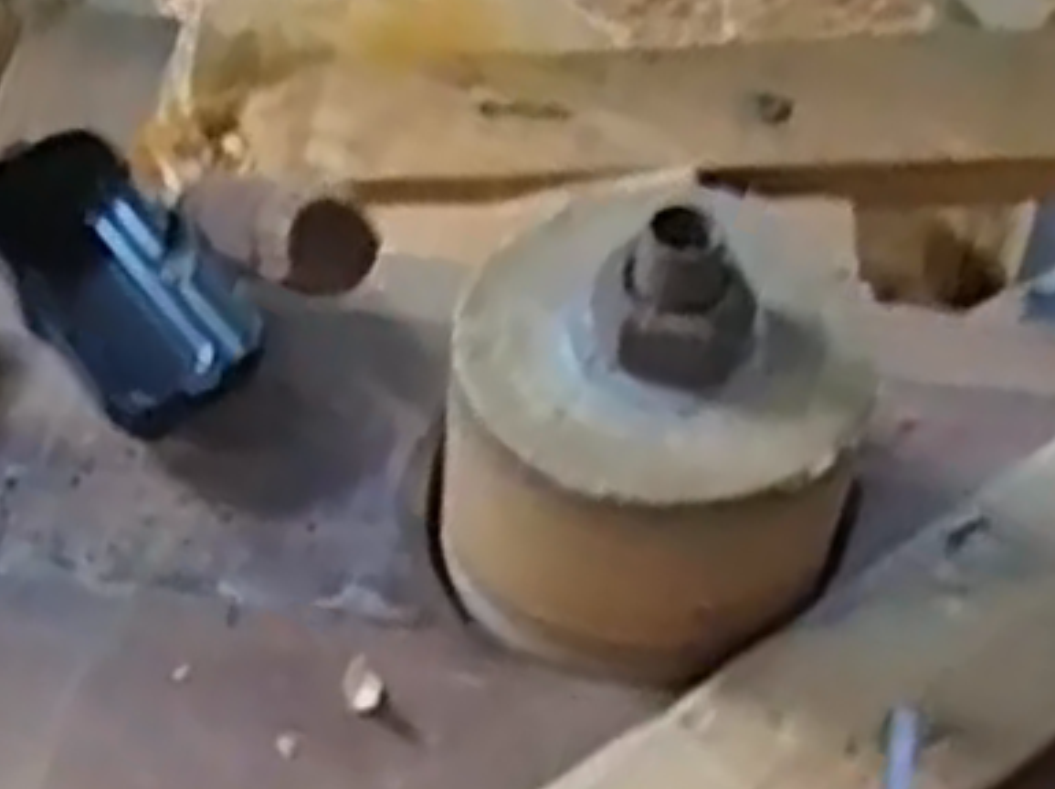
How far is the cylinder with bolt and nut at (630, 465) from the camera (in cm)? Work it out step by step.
Edge pixels: (648, 186), (648, 686)
Real span: about 12.4 cm
Span in the image = 686 - 186 = 500 px
Focal length: about 1910 px
Distance = focal length * real span / span in the image = 1910 * 12.4 / 500 = 47.4 cm
